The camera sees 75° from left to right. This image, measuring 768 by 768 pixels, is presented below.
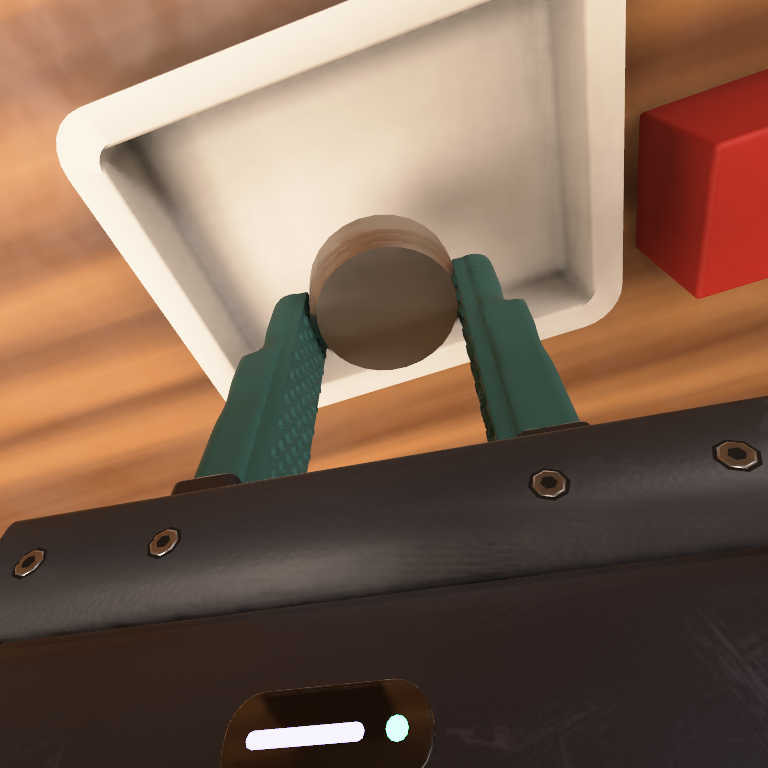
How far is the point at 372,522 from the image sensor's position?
0.199 ft

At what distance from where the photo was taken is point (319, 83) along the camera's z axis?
17.4cm

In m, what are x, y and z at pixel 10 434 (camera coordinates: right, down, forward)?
(-0.199, 0.027, 0.264)

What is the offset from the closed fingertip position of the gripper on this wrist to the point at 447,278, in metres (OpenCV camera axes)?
(0.017, -0.004, -0.016)

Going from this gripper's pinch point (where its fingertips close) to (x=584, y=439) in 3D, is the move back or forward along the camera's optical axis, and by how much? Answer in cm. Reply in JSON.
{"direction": "back", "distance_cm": 8.8}

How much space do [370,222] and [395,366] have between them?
4.3 centimetres

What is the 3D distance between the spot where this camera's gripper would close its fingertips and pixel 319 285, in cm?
2.5

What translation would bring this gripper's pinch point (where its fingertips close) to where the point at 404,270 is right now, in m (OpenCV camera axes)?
(0.005, -0.006, -0.019)

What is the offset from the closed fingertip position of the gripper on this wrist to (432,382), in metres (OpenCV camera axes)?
(0.026, 0.024, 0.121)

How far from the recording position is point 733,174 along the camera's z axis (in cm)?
16.3

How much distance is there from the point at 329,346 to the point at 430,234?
4.3 centimetres

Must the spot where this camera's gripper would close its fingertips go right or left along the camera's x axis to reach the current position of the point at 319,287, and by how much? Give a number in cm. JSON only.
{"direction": "left", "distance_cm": 1.8}

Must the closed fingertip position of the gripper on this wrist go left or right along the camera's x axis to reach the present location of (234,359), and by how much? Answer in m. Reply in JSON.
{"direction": "left", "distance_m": 0.065}

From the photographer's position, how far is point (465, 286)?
0.127 metres

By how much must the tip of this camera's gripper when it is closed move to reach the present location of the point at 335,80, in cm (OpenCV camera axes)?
(-1.8, -8.2, 2.4)

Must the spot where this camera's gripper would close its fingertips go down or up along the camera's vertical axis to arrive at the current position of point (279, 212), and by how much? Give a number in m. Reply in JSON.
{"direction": "up", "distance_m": 0.045}

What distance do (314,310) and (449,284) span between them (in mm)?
38

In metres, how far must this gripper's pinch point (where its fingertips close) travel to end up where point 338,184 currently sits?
0.074

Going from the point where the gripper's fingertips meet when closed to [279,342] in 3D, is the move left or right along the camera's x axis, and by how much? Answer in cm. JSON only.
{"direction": "left", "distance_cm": 2.7}

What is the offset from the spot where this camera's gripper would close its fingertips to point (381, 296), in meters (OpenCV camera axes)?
(-0.001, 0.000, -0.015)
